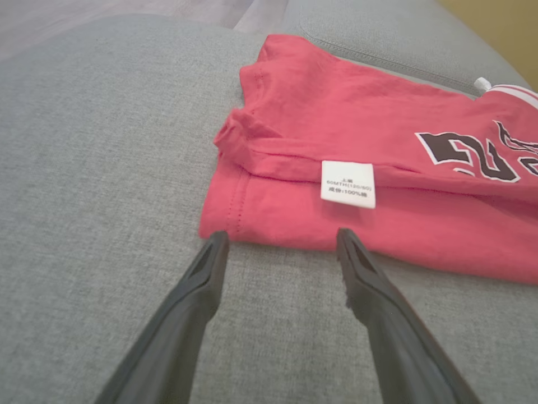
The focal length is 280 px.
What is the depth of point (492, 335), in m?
0.122
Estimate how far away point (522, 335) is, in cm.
12.5
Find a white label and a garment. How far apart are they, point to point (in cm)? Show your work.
White label: pixel (347, 177), depth ≈ 13.6 cm
Garment: pixel (496, 209), depth ≈ 15.3 cm
Difference across the image ≈ 9.2 cm
Depth difference = 15.3 - 13.6 = 1.7 cm
Total distance = √(difference across the image² + depth difference²) = √(9.2² + 1.7²) = 9.4 cm
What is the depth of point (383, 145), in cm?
18.8
